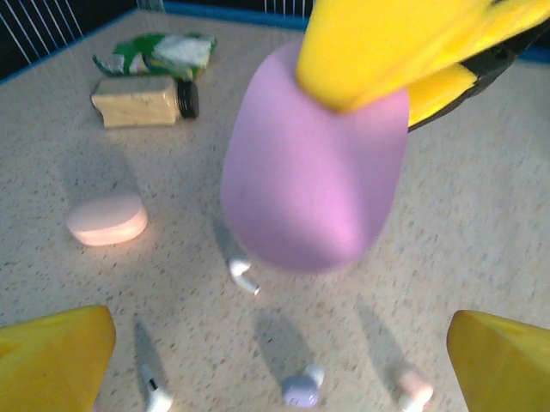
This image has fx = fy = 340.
Distance of the spot at (535, 263) from the lens? Roughly is fine. Spell it out.
Two hundred forty-seven millimetres.
which one closer to camera, the spot at (274, 185) or the spot at (193, 300)?
The spot at (274, 185).
Give me the direct distance from the spot at (274, 185) to the spot at (342, 316). Roughly is fine. Spell it out.
One hundred seventy-four millimetres.
